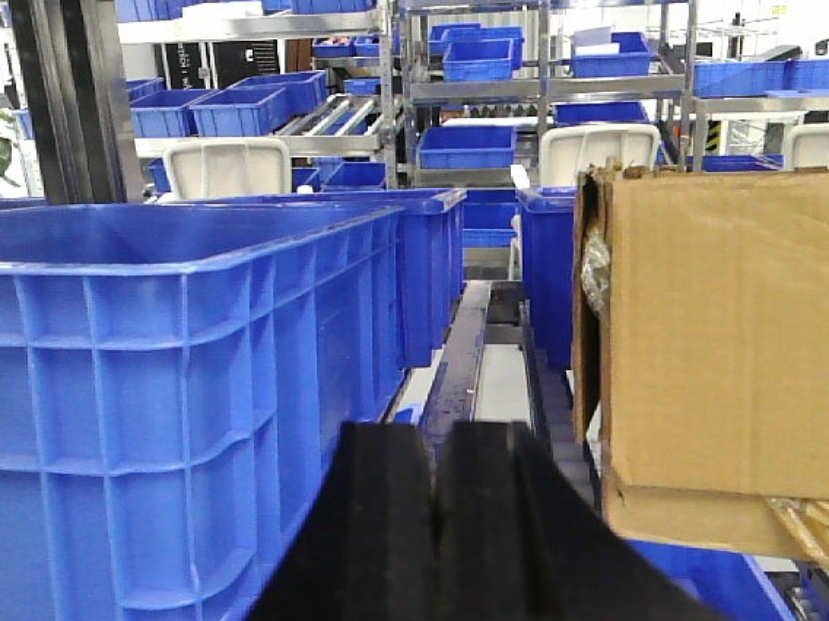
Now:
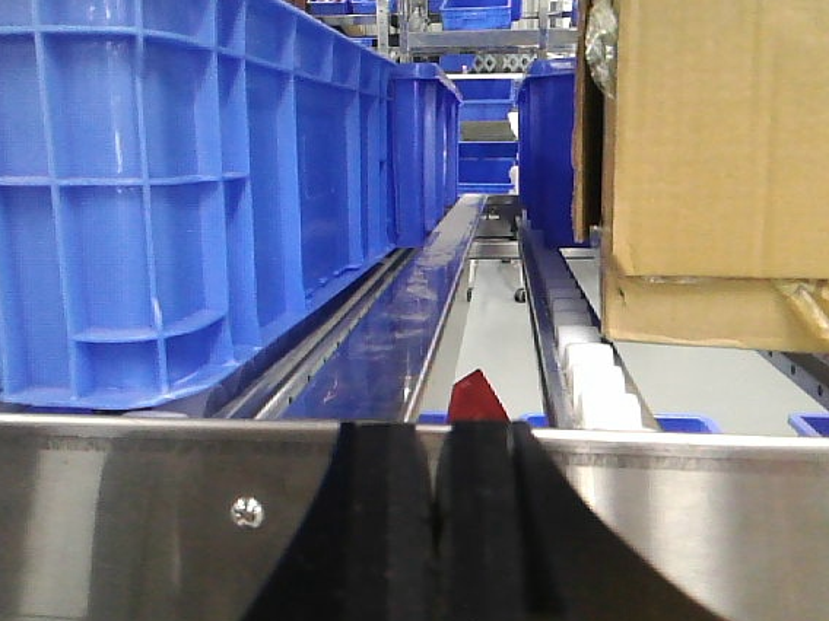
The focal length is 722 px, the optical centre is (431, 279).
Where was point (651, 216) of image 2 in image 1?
[646, 433]
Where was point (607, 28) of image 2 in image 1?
[601, 262]
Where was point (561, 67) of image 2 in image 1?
[559, 205]
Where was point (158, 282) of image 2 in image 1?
[196, 545]
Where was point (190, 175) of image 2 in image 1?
[225, 438]
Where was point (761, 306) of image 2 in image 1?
[750, 516]
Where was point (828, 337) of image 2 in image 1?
[812, 554]
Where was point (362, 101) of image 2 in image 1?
[374, 260]
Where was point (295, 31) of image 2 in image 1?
[316, 253]
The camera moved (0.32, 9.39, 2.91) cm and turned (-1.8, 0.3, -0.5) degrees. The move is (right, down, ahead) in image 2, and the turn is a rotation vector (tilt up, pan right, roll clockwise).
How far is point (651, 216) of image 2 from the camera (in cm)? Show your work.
Match in image 1: (646, 433)
Lens distortion: small
Corrected for the turn = (646, 433) rotated by (1.8, -0.3, 0.5) degrees = (639, 411)
Disparity in y = 411 - 216 = 195 px
Pixels from centre = 411 - 279 = 132 px
Depth = (focal length * move down - pixels from centre * move ahead) / disparity = (722 * 9.39 - 132 * 2.91) / 195 = (6779.58 - 384.12) / 195 = 6395.46 / 195 = 32.8 cm
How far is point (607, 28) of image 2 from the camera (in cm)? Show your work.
Match in image 1: (601, 262)
Lens distortion: small
Corrected for the turn = (601, 262) rotated by (1.8, -0.3, 0.5) degrees = (597, 241)
Disparity in y = 241 - 28 = 213 px
Pixels from centre = 241 - 279 = -38 px
Depth = (focal length * move down - pixels from centre * move ahead) / disparity = (722 * 9.39 - (-38) * 2.91) / 213 = (6779.58 - (-110.58)) / 213 = 6890.16 / 213 = 32.3 cm
